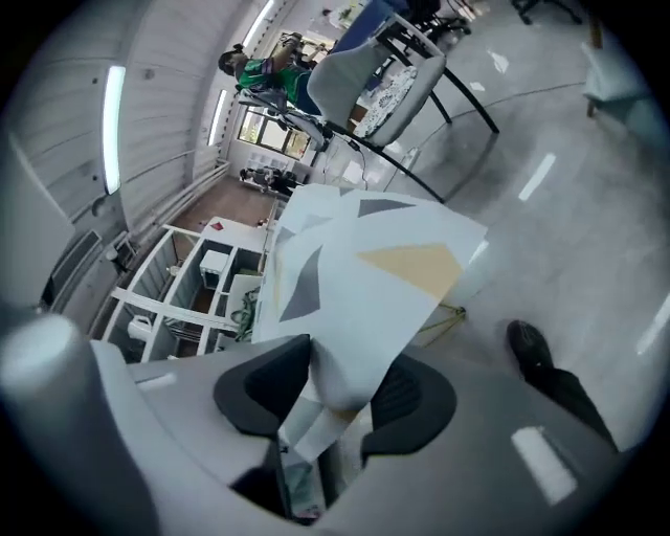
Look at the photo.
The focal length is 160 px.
Q1. Say the depth of the spot at pixel (245, 302).
A. 1.191 metres
B. 0.559 metres
A1. A

Q2. For this image, is the camera closer to the spot at pixel (197, 307) or not, when compared with the spot at pixel (218, 199)?
A. No
B. Yes
A2. B

Q3. How far away does the spot at pixel (471, 277) sit from the point where this was shot?
A. 0.340 metres
B. 0.495 metres
A3. B

Q4. Next: the spot at pixel (420, 334) or the spot at pixel (218, 158), which is closer to the camera?
A. the spot at pixel (218, 158)
B. the spot at pixel (420, 334)
A4. B

Q5. what is distance of the spot at pixel (436, 344) to the camera
A. 0.784 metres
B. 0.545 metres
C. 1.129 metres
D. 0.379 metres
A5. B

Q6. Could you tell me how far apart the spot at pixel (197, 307) and the spot at pixel (436, 344) really are?
A. 7.400 metres
B. 13.155 metres
C. 2.341 metres
D. 4.162 metres
A6. C

